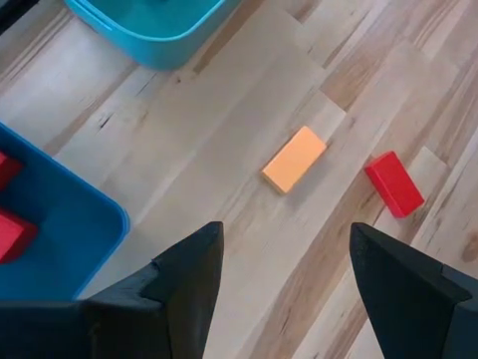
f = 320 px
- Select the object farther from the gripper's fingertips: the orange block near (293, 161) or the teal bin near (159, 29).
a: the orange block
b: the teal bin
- b: the teal bin
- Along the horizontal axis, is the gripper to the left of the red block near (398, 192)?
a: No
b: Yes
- b: Yes
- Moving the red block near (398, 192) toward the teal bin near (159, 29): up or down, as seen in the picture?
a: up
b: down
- a: up
